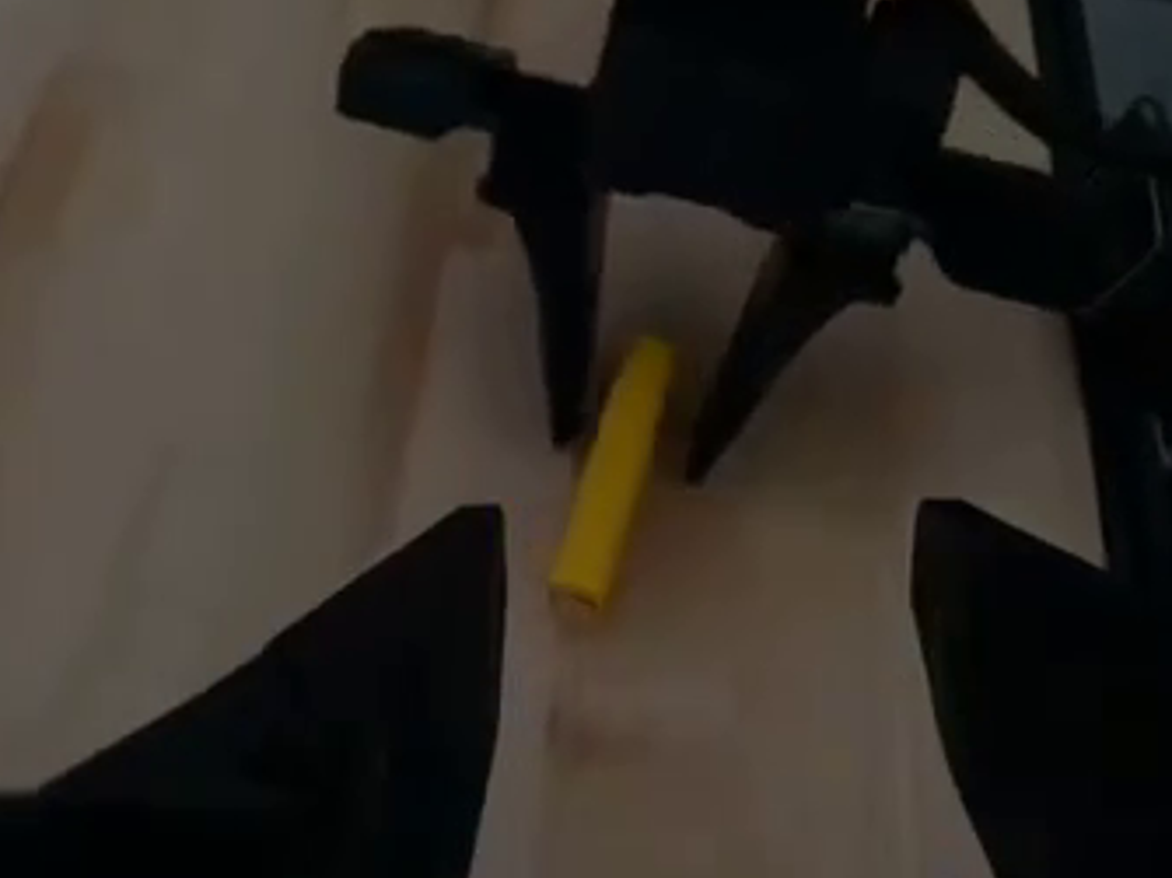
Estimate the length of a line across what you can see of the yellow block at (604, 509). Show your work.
Actual size ≈ 7.4 cm
Endpoints: (576, 599), (657, 345)
Size in the image = √((657 − 576)² + (599 − 345)²) = 267 px
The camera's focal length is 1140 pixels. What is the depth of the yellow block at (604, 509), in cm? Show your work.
Distance from the camera = focal length × actual size ÷ size in the image = 1140 × 7.4 ÷ 267 = 31.6 cm
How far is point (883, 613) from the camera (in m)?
0.31
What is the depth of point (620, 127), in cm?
23.5
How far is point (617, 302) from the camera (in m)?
0.35
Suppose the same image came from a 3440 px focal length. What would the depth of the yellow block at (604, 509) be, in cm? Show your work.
Distance from the camera = focal length × actual size ÷ size in the image = 3440 × 7.4 ÷ 267 = 95.3 cm
